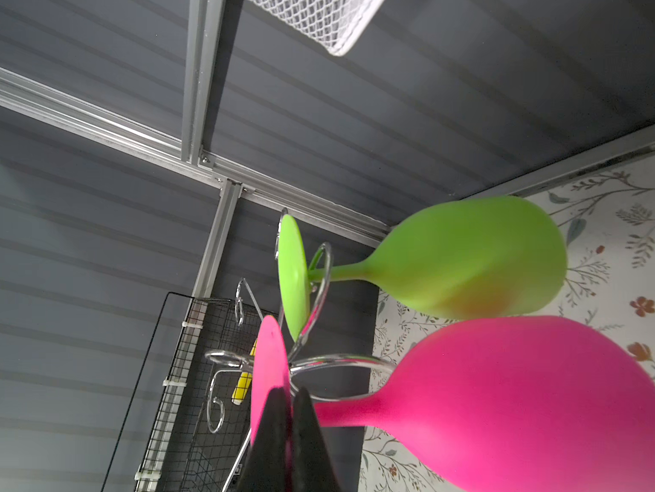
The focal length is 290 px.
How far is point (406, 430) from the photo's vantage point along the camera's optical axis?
5.20 inches

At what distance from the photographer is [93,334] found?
426 millimetres

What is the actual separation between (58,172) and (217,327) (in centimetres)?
37.6

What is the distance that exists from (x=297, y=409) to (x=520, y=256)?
0.164 meters

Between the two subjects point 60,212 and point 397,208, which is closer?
point 60,212

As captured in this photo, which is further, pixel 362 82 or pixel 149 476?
pixel 149 476

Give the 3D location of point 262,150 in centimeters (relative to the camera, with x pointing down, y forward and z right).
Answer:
(-16.3, 50.7, -12.1)

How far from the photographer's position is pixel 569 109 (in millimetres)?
360

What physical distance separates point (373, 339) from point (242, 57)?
1.909ft

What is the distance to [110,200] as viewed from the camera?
470 mm

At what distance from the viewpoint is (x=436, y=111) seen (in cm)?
38.1

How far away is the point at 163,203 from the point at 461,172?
1.737 feet

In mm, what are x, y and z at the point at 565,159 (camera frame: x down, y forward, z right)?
(-107, 423, 309)

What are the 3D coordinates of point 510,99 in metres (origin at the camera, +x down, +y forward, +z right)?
(-0.156, 0.354, 0.204)

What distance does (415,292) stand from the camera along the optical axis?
0.192 metres

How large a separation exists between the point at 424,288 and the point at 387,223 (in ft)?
1.761

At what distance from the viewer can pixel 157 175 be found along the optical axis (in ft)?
1.695

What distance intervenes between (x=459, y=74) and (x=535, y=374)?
11.98 inches

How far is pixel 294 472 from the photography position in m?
0.064

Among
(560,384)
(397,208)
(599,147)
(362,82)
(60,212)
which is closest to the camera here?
(560,384)

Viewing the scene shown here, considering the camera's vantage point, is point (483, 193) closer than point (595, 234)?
No

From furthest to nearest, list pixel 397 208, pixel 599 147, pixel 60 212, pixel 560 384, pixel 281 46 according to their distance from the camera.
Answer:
pixel 397 208, pixel 60 212, pixel 599 147, pixel 281 46, pixel 560 384

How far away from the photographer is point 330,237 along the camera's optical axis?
685mm
